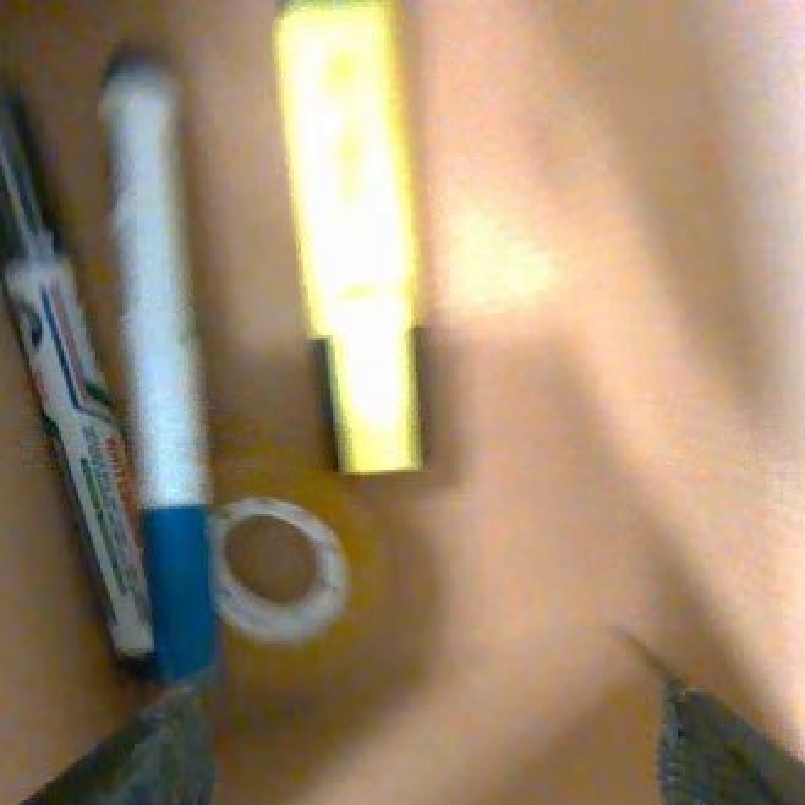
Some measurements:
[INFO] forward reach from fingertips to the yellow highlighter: 14.1 cm
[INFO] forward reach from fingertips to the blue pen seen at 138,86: 14.2 cm
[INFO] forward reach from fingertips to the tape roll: 10.6 cm
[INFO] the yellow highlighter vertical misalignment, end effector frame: up: 6.1 cm
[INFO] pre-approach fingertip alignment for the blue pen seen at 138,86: left: 7.7 cm, then up: 6.9 cm
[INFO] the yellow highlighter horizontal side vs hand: left
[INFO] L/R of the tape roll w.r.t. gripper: left
